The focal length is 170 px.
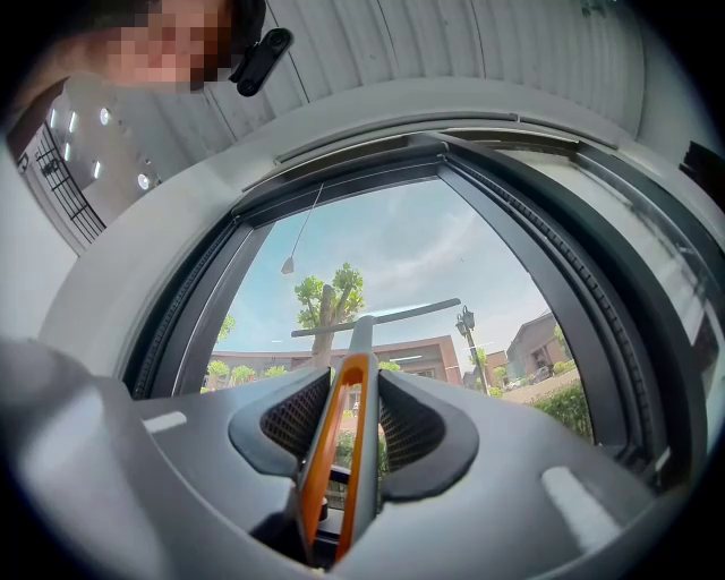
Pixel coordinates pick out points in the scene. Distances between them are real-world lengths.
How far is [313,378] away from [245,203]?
29.70 inches

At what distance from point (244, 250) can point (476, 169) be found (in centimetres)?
78.7

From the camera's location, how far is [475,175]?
307 millimetres

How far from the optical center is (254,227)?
621 mm

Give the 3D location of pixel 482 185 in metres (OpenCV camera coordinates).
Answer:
(0.269, -0.221, 0.293)

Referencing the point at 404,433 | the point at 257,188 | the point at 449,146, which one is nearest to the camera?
the point at 404,433

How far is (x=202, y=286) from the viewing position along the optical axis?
1.337 feet

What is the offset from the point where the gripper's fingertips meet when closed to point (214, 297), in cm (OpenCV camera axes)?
(-45.0, -1.7, 34.0)

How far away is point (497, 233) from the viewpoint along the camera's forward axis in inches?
11.08

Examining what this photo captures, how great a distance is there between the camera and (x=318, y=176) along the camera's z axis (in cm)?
50.4

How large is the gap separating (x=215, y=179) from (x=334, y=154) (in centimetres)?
51.8

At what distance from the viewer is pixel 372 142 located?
538 mm

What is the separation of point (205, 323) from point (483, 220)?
0.777m

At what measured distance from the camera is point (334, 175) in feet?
1.627

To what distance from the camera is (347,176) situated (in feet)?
1.601

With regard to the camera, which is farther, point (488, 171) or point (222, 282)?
point (222, 282)

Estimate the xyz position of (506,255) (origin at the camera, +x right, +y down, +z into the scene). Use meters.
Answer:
(0.270, -0.056, 0.252)

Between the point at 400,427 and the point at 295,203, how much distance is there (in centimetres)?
64.2

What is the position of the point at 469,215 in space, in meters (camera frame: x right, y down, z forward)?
(0.258, -0.164, 0.342)

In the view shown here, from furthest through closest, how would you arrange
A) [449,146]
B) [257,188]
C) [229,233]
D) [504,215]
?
[257,188]
[229,233]
[449,146]
[504,215]

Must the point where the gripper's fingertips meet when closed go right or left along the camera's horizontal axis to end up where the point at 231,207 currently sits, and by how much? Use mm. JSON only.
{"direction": "left", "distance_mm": 549}

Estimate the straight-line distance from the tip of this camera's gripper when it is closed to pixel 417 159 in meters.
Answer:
0.592

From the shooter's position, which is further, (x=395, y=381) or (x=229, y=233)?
(x=229, y=233)

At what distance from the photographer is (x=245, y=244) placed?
1.966 ft

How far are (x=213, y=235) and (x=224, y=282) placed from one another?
19.4 cm

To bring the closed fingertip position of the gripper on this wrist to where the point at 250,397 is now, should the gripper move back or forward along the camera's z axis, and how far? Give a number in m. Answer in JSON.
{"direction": "back", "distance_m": 0.052}

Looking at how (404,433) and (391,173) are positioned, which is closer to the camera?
(404,433)
